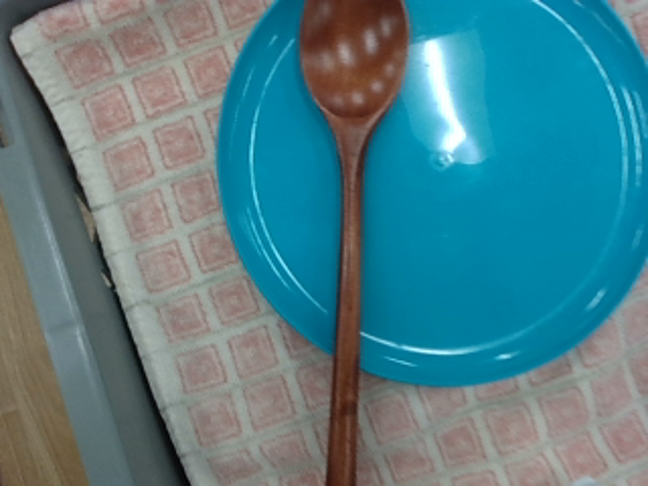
[request] Depth to the point at (118, 88), please. Answer in a sentence.
[reply] Measured from the camera, the point at (118, 88) is 25.2 cm away.
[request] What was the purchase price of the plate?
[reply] Cannot be determined from the photo.
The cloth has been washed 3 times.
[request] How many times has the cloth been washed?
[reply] The cloth has been washed 3 times.
[request] What's the depth of the pink checkered cloth @ (142, 183) in this frame? Answer in a sentence.
[reply] The depth of the pink checkered cloth @ (142, 183) is 25.2 cm.
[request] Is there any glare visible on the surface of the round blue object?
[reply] Yes, a bright reflection of light is visible on its glossy surface.
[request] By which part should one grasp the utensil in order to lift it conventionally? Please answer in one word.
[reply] Handle
